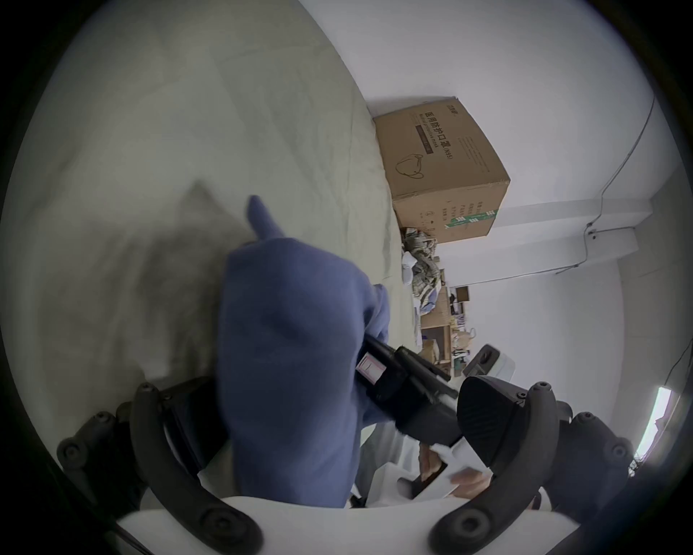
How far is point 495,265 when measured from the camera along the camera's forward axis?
238.9 centimetres

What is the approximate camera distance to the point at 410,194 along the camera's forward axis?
0.718 metres

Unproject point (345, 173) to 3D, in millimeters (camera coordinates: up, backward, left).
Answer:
(146, -263, 2)

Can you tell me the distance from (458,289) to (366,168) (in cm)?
271.7

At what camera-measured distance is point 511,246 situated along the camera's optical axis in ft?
7.587

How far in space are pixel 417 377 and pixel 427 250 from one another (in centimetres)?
81.7

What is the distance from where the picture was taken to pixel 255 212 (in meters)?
0.107

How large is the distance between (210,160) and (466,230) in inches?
45.36

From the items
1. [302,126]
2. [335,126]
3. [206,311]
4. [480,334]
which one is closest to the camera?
[206,311]

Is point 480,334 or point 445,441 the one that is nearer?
point 445,441

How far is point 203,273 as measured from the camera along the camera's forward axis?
77mm

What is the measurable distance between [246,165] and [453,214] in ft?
3.022

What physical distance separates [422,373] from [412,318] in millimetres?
660

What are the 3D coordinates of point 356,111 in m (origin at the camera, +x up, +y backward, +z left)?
(0.478, -0.462, -0.028)

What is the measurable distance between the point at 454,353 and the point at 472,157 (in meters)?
2.123

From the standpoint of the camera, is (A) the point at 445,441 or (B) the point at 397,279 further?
(B) the point at 397,279

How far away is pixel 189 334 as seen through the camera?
0.218ft

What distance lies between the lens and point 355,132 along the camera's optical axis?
1.242 ft

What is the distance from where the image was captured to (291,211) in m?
0.140

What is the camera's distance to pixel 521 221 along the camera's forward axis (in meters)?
1.655

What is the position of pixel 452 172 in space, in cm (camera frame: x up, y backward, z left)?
(41.4, -66.2, -41.2)

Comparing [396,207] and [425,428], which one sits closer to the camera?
[425,428]

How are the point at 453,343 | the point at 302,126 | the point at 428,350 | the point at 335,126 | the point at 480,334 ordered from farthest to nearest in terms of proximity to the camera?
the point at 480,334, the point at 453,343, the point at 428,350, the point at 335,126, the point at 302,126
